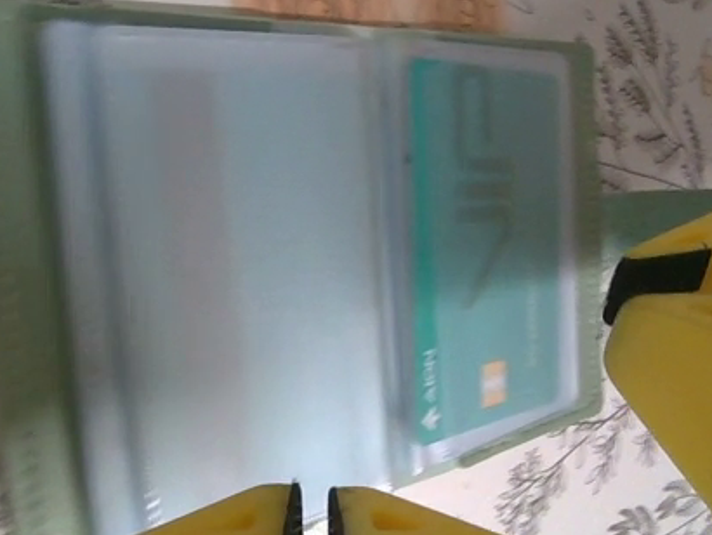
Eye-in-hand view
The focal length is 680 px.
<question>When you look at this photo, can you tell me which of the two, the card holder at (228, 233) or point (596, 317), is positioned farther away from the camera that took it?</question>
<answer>Point (596, 317).</answer>
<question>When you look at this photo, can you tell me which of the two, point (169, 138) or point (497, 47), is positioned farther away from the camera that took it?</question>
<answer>Point (497, 47).</answer>
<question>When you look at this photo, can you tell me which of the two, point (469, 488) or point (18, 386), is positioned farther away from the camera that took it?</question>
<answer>Point (469, 488).</answer>
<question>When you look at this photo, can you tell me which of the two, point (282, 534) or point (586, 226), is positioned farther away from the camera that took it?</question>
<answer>Point (586, 226).</answer>
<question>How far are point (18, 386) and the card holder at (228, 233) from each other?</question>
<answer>Roughly 0.04 m.</answer>
